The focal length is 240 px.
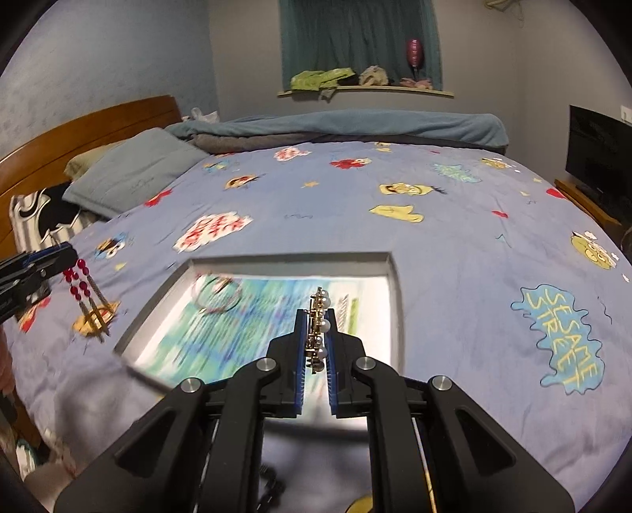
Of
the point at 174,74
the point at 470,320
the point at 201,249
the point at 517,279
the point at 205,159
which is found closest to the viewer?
the point at 470,320

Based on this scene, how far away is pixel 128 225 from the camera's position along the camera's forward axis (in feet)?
1.777

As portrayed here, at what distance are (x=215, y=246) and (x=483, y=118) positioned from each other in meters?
1.245

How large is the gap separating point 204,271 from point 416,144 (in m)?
1.025

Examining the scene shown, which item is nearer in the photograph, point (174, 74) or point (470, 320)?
point (470, 320)

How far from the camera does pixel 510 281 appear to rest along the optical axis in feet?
0.775

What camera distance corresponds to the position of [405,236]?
352 mm

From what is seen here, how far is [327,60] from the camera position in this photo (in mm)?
2021

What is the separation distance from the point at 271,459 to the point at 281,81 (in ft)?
8.071

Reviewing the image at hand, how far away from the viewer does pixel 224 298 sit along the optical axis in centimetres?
29.9

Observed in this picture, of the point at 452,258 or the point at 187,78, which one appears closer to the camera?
the point at 452,258

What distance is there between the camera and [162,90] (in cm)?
123.0

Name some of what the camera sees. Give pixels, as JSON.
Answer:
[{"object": "tray", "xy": [391, 276]}, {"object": "thin bracelet", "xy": [217, 294]}]

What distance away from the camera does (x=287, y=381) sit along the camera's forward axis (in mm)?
69

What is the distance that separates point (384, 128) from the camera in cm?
96.2

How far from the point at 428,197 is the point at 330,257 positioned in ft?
1.039

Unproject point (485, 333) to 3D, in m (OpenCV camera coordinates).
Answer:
(0.175, 0.075, 0.192)

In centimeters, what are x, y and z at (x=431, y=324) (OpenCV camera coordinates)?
(11.9, 6.6, 21.8)
